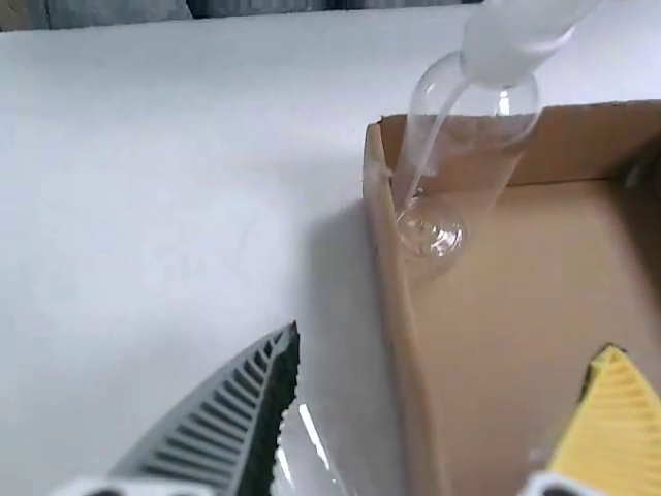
### how far away is the point at x=137, y=100 from the camera in this shot
Tell me briefly.
I'd estimate 26.5 centimetres.

### Looking at this photo, what's the depth of the point at x=439, y=330? Tell me briefly.
Maybe 19.9 centimetres.

### Going by depth from the camera, is the point at x=295, y=166 the nearer one relative to the point at x=34, y=74?
Yes.

### Measure the point at x=295, y=166 to the point at x=659, y=86, straight line. Tell me briefly.
Around 21.0 centimetres, point to point.

### Tell me if the point at x=659, y=86 is nearer to the camera than 65 centimetres.
Yes.

### Let me know the depth of the point at x=339, y=279. Tell me briefly.
Its depth is about 20.9 centimetres.

### the depth at the point at x=353, y=297? Tell me briefly.
Its depth is about 20.5 centimetres.

### The point at x=137, y=100 to the point at x=439, y=330, how far? Tell me briefly.
Straight line: 20.7 centimetres.

